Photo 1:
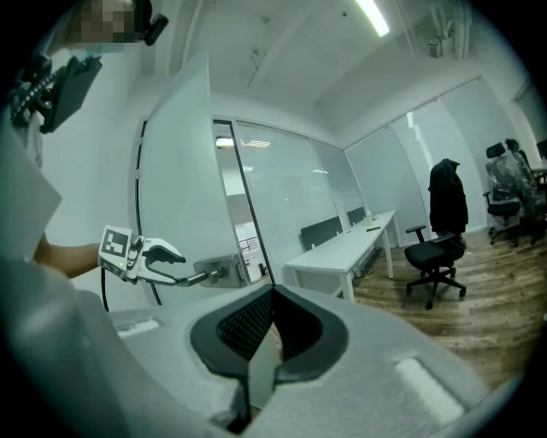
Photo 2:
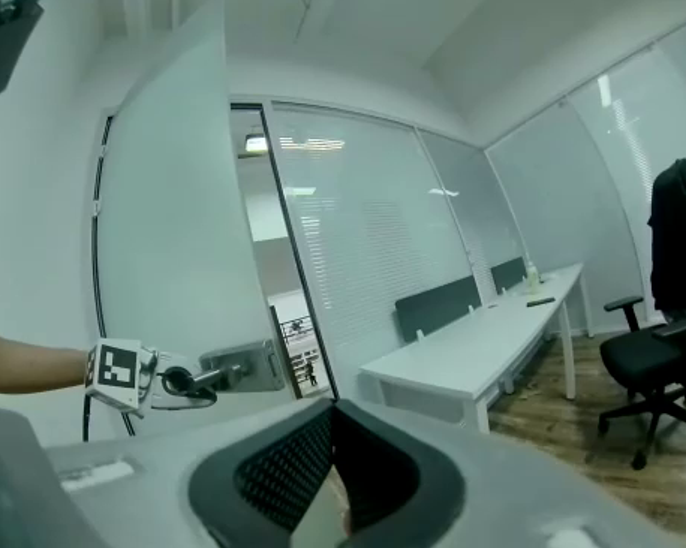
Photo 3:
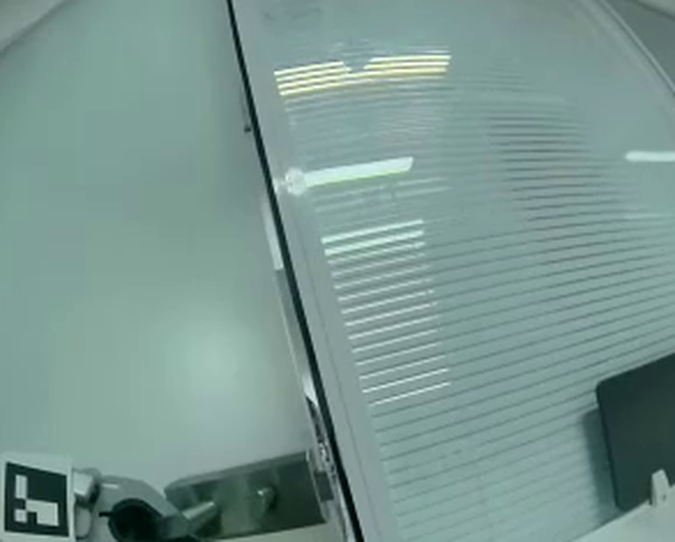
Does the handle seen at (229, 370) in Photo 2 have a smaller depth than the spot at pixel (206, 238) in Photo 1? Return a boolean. true
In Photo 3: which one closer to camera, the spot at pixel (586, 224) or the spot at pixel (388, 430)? spot at pixel (388, 430)
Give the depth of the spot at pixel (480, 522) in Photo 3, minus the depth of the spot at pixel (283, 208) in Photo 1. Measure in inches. -33.5
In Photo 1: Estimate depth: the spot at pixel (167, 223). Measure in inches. 28.1
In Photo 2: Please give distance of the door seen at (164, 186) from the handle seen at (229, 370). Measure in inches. 36.8
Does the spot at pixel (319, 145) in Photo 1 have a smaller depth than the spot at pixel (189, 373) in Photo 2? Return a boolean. false
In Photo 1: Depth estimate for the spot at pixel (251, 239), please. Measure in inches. 40.1
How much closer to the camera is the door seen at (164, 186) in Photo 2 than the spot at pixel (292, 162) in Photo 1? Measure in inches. 27.1
